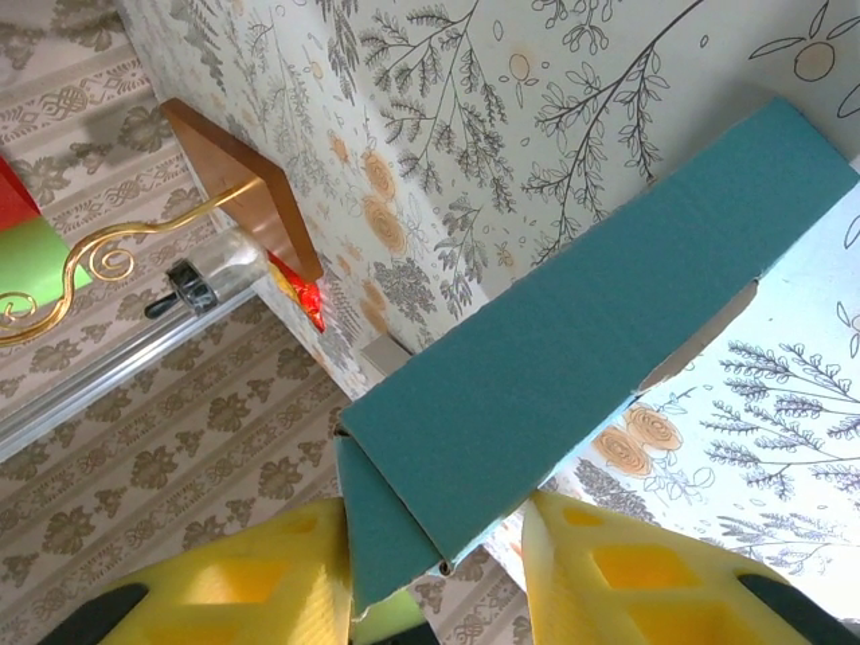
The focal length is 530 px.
Input: How far does the camera sit from the blue box seen at [578, 337] (m)?
Output: about 0.095 meters
Input: The gripper should point straight at the blue box seen at [578, 337]. How far must it move in each in-plane direction (m)?
Output: 0.025 meters to the right and 0.029 meters up
